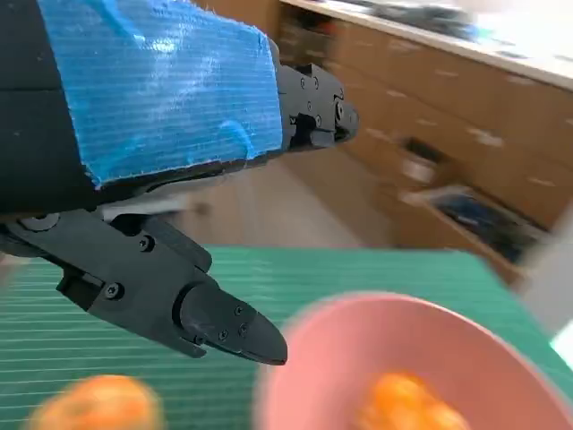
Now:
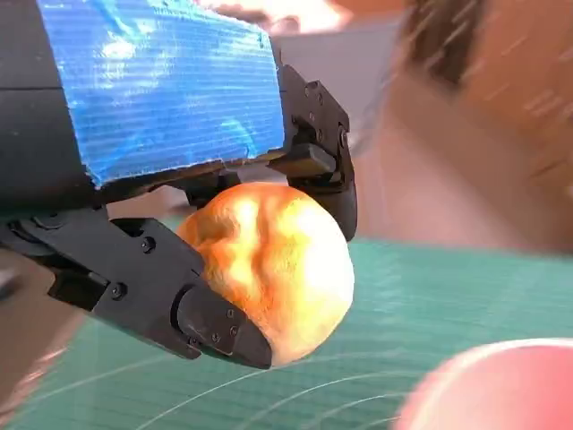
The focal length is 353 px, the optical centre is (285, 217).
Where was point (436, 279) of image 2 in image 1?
[298, 270]
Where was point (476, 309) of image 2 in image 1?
[327, 289]
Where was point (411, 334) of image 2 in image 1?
[281, 312]
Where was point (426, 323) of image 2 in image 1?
[292, 303]
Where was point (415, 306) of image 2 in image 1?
[283, 292]
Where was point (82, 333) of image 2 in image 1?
out of view
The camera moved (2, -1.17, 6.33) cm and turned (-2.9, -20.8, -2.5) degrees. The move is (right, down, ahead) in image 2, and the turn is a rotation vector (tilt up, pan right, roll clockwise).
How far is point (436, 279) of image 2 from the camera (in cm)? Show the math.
Match in image 1: (298, 270)
Lens distortion: small
With the camera's turn undone = (298, 270) rotated by (2.9, 20.8, 2.5) degrees = (431, 259)
Shift in y = 259 - 279 = -20 px
Pixels from centre = 259 - 217 = 42 px
Depth = (focal length * move down - pixels from centre * move ahead) / shift = (353 * (-1.17) - 42 * 6.33) / (-20) = (-413.01 - 265.86) / (-20) = -678.87 / (-20) = 33.9 cm
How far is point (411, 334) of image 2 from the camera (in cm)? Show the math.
Match in image 1: (281, 312)
Lens distortion: small
With the camera's turn undone = (281, 312) rotated by (2.9, 20.8, 2.5) degrees = (410, 301)
Shift in y = 301 - 334 = -33 px
Pixels from centre = 301 - 217 = 84 px
Depth = (focal length * move down - pixels from centre * move ahead) / shift = (353 * (-1.17) - 84 * 6.33) / (-33) = (-413.01 - 531.72) / (-33) = -944.73 / (-33) = 28.6 cm
